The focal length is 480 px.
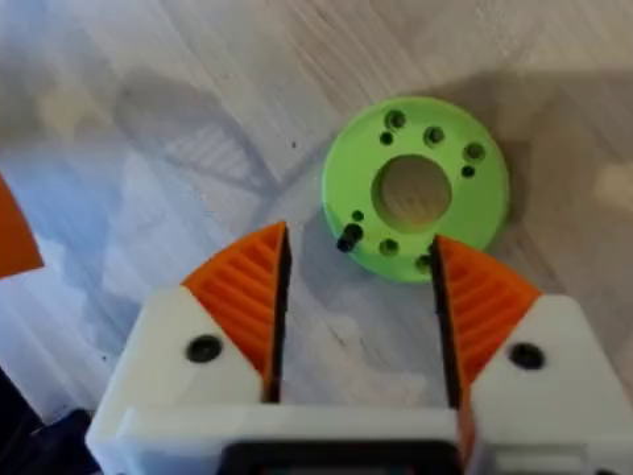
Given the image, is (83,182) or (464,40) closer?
(464,40)

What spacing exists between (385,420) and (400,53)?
6.93 inches

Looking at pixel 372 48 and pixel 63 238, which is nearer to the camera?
pixel 372 48

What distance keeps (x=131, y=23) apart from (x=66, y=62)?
1.94 inches

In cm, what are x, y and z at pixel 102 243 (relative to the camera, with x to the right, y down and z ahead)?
(-13.2, 0.4, 31.0)

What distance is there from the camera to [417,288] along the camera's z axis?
0.834 ft

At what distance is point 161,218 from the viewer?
29.2 centimetres

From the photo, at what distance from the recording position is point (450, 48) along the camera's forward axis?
0.22 m

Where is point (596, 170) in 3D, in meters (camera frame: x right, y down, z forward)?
(0.129, -0.031, 0.213)

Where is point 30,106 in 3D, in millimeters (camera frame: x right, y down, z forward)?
(-170, -79, 301)

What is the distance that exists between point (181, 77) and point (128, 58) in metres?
0.03

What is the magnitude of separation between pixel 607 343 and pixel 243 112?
0.22 meters

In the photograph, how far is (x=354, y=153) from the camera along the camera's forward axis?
0.746 ft

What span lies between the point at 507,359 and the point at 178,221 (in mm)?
208

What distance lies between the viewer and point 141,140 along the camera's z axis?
0.28 meters

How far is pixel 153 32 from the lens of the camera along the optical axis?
0.26m

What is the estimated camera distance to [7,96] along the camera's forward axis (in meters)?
0.30

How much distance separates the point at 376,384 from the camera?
276 millimetres

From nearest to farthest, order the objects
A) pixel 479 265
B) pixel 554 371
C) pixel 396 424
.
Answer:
1. pixel 396 424
2. pixel 554 371
3. pixel 479 265

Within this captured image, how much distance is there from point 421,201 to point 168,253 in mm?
155

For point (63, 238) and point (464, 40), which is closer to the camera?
point (464, 40)

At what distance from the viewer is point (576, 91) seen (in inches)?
8.17

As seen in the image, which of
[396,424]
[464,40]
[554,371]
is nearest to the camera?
[396,424]
